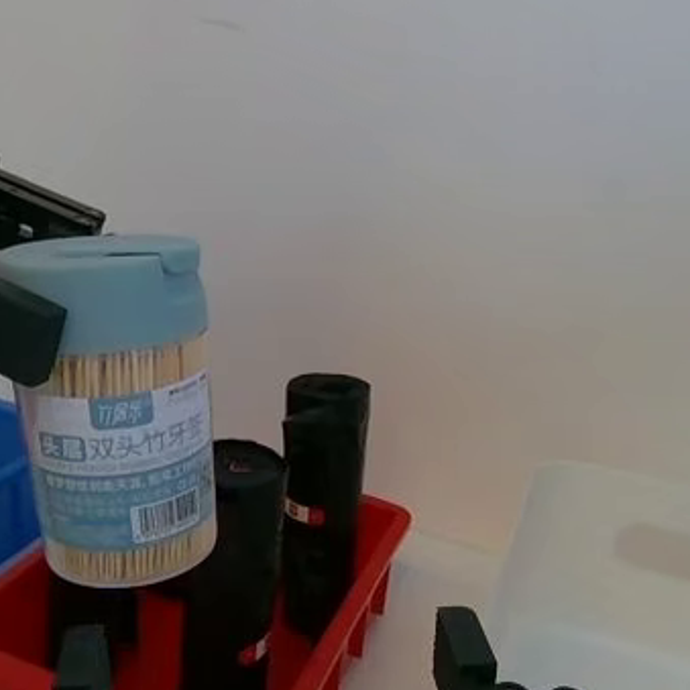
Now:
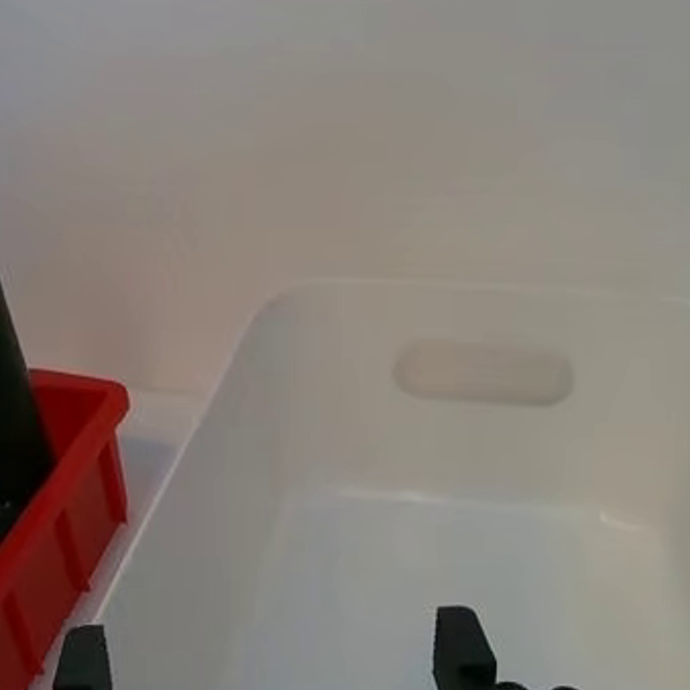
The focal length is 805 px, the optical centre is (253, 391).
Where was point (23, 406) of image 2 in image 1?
[354, 509]
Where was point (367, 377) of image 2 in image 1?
[593, 542]
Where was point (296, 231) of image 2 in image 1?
[541, 423]
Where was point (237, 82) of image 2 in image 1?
[524, 313]
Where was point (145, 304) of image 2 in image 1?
[403, 455]
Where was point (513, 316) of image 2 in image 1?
out of view
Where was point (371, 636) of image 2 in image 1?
out of view
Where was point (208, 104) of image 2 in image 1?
[497, 323]
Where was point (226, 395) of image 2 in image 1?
[517, 530]
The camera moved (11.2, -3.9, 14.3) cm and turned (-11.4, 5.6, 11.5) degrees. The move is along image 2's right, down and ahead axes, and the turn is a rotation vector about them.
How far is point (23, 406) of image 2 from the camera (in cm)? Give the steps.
In image 1: (354, 509)
Lens distortion: small
Without the rotation = (354, 509) rotated by (11.4, -5.6, -11.5) degrees = (280, 334)
Parallax in x = 280 − 23 = 257 px
Pixels from centre = 280 − 253 = 27 px
Depth = (focal length × move right − pixels from centre × move ahead) / parallax = (805 × 11.2 − 27 × 14.3) / 257 = (9016 − 386.1) / 257 = 8629.9 / 257 = 33.6 cm
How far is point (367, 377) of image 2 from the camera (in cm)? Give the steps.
In image 1: (593, 542)
Lens distortion: small
Without the rotation = (593, 542) rotated by (11.4, -5.6, -11.5) degrees = (508, 319)
Parallax in x = 508 − 367 = 141 px
Pixels from centre = 508 − 253 = 255 px
Depth = (focal length × move right − pixels from centre × move ahead) / parallax = (805 × 11.2 − 255 × 14.3) / 141 = (9016 − 3646.5) / 141 = 5369.5 / 141 = 38.1 cm
